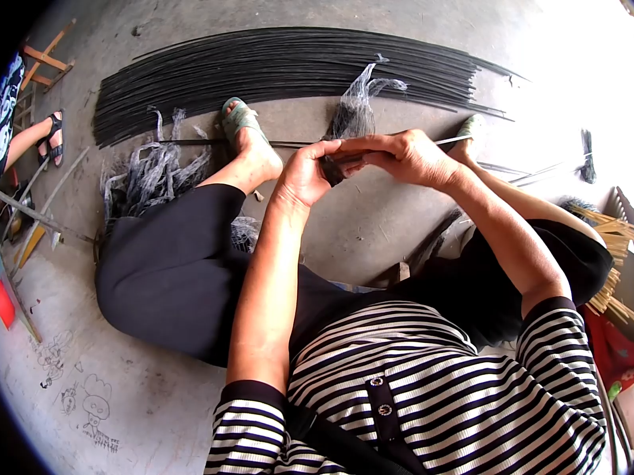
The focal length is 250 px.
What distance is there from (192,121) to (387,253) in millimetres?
645

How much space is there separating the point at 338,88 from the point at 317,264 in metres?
0.467

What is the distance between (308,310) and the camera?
1.246ft

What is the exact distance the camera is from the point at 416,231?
0.631 m

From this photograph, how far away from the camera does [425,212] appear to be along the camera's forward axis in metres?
0.610

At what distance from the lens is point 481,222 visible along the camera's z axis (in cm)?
26.2

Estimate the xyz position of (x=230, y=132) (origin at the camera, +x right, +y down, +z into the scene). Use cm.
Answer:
(-20.6, -24.3, 50.7)

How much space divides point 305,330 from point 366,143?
275mm

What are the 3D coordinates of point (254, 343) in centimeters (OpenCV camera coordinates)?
(-7.8, 12.8, 27.0)

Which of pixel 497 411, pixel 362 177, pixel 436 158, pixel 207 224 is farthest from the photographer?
pixel 362 177

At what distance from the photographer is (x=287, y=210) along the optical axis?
33.0cm

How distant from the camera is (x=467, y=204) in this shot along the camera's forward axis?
26.4cm

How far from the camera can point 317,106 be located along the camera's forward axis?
511mm

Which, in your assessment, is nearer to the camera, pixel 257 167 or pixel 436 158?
pixel 436 158

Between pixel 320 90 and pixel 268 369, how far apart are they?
55.7cm

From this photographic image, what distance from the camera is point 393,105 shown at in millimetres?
503

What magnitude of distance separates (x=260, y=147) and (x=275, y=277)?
0.308 metres

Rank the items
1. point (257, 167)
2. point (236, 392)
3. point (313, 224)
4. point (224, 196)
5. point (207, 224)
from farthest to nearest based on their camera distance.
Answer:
point (313, 224) → point (257, 167) → point (224, 196) → point (207, 224) → point (236, 392)

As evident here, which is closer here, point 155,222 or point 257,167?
point 155,222

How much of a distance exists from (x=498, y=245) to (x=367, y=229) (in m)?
0.394

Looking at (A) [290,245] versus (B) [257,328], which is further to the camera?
(A) [290,245]

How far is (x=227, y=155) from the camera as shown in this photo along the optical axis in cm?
54.6

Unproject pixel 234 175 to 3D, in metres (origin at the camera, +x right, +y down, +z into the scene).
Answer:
(-0.159, -0.117, 0.439)
